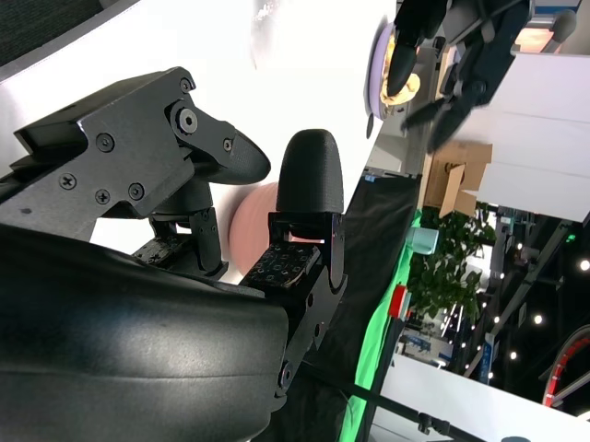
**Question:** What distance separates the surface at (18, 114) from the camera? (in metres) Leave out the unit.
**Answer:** 0.160

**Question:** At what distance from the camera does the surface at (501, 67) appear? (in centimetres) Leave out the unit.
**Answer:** 25.9

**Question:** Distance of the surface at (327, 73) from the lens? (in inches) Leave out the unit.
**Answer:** 20.6

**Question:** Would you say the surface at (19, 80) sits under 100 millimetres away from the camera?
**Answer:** No

